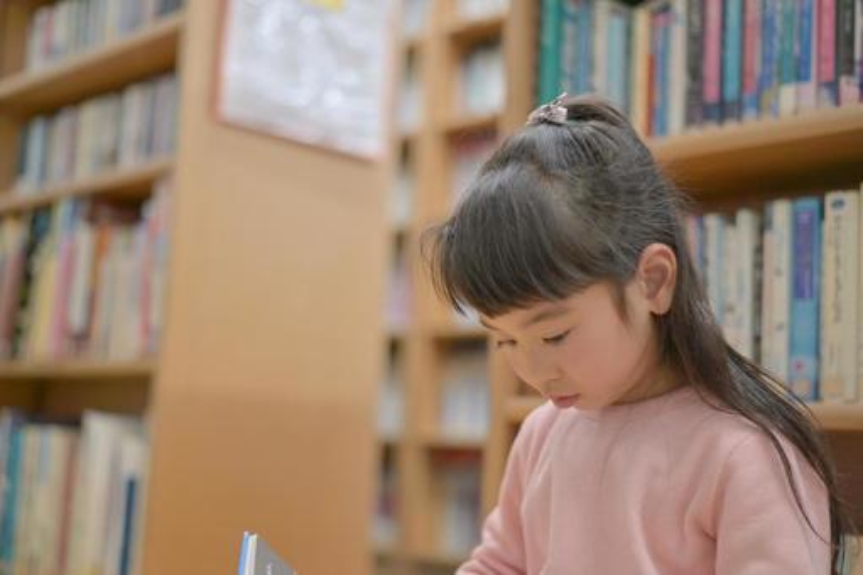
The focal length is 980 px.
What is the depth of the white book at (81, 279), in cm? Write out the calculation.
Edge pixels: (86, 220), (76, 338)
Real size ≈ 23.4 cm
Size in the image = √((86 − 76)² + (338 − 220)²) = 118 px
Distance from the camera = focal length × real size ÷ size in the image = 980 × 23.4 ÷ 118 = 194.3 cm
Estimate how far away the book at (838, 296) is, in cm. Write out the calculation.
Edge pixels: (840, 190), (839, 402)
Real size ≈ 22.0 cm
Size in the image = √((840 − 839)² + (402 − 190)²) = 212 px
Distance from the camera = focal length × real size ÷ size in the image = 980 × 22.0 ÷ 212 = 101.7 cm
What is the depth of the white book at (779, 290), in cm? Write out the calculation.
Edge pixels: (779, 199), (775, 376)
Real size ≈ 19.3 cm
Size in the image = √((779 − 775)² + (376 − 199)²) = 177 px
Distance from the camera = focal length × real size ÷ size in the image = 980 × 19.3 ÷ 177 = 106.9 cm
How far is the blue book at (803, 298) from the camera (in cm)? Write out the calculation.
Edge pixels: (806, 197), (803, 399)
Real size ≈ 21.5 cm
Size in the image = √((806 − 803)² + (399 − 197)²) = 202 px
Distance from the camera = focal length × real size ÷ size in the image = 980 × 21.5 ÷ 202 = 104.3 cm
